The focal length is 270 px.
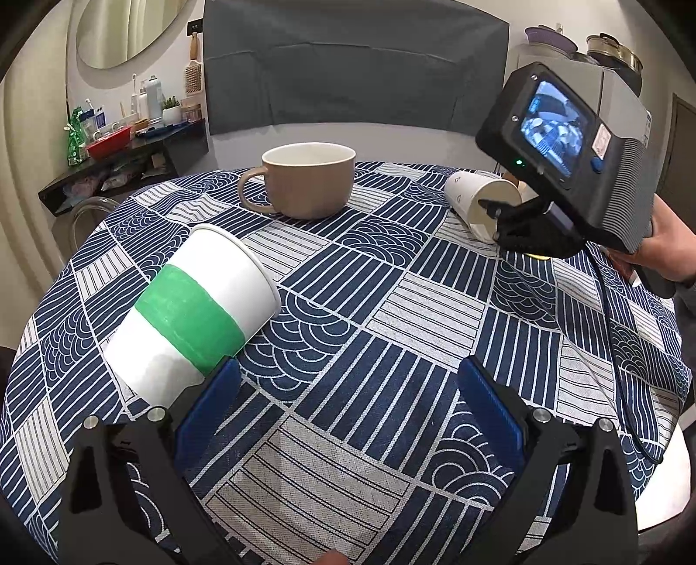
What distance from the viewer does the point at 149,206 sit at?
32.2 cm

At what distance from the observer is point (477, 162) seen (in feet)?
3.361

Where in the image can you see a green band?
[191, 313]

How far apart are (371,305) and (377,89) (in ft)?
3.029

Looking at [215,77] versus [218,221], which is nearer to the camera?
[218,221]

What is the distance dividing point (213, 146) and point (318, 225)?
850 mm

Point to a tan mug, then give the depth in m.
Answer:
[305, 180], 0.235 m

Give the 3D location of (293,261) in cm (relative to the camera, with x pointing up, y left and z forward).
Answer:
(1.8, 4.7, 22.9)

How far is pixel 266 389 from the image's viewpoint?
0.459 feet

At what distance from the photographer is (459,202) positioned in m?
0.276

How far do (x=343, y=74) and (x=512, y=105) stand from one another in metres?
0.886

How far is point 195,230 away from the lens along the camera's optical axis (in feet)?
0.447

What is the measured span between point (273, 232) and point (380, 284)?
12.5cm

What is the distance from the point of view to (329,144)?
292mm

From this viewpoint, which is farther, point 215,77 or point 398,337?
point 215,77

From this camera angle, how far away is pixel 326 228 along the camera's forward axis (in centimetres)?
27.5

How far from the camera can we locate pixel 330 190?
254 mm

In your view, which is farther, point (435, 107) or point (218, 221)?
point (435, 107)

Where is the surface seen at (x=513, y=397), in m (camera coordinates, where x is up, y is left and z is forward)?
(-0.039, -0.057, 0.074)
